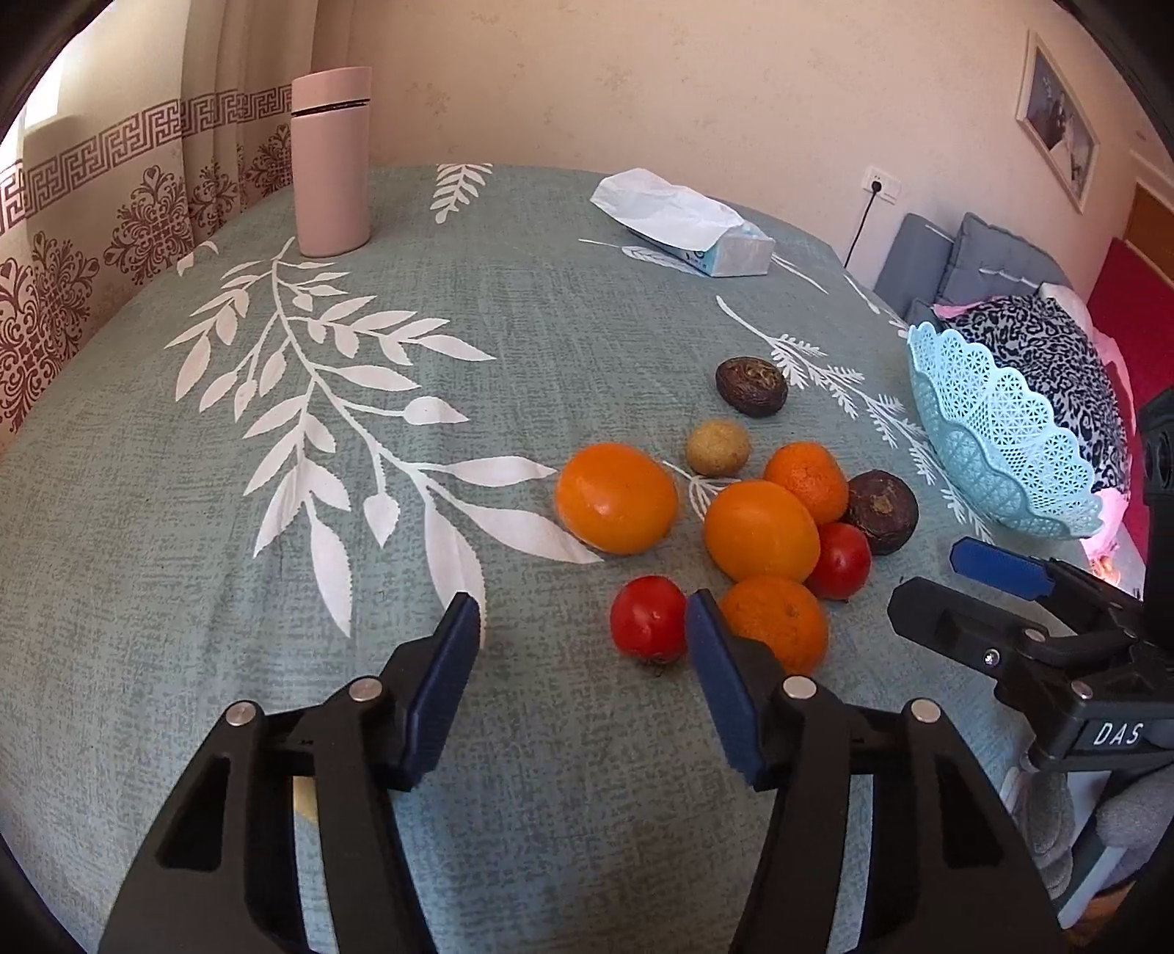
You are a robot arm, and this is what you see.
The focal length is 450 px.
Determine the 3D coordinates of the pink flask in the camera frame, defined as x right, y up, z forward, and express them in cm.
(-18.8, 24.2, 23.6)

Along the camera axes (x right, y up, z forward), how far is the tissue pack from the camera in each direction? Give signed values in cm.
(12.1, 19.5, 33.4)

